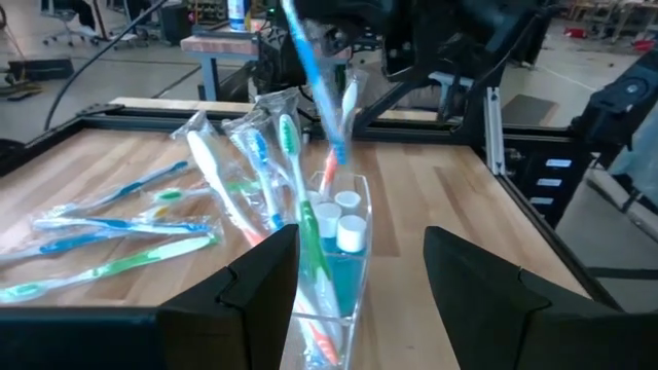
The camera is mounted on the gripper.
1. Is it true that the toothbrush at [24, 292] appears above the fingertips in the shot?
No.
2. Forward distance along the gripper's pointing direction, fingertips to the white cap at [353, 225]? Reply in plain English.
Along the tool axis, the white cap at [353, 225] sits beyond the tool tip by 134 mm.
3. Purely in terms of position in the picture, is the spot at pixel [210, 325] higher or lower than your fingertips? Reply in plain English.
The spot at pixel [210, 325] is lower in the picture.
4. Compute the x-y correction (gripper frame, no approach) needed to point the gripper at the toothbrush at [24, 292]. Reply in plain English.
Relative to where the gripper currently aims, the toothbrush at [24, 292] lies 291 mm left and 138 mm down.
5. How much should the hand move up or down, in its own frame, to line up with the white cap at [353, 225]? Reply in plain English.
The up/down offset of the white cap at [353, 225] from the tool axis, in the tool frame, is 60 mm down.
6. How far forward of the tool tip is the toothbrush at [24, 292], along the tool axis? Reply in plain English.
Along where the gripper points, the separation between its tips and the toothbrush at [24, 292] is 152 mm.
